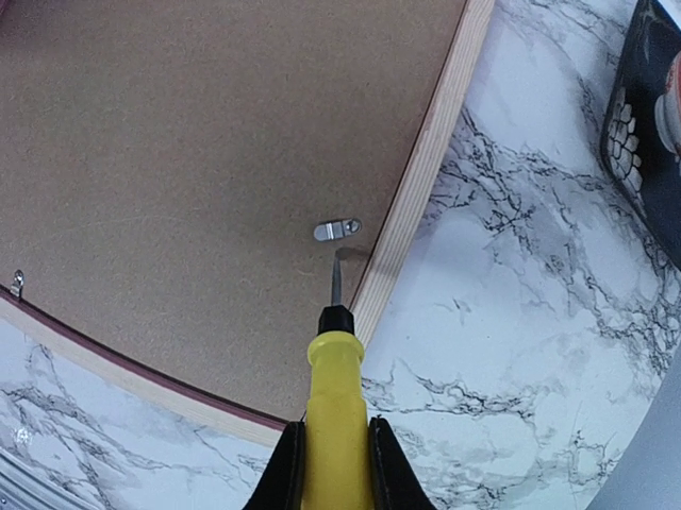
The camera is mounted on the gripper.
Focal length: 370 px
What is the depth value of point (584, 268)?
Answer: 8.2 in
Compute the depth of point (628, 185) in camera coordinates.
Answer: 7.3 in
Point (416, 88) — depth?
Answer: 6.9 in
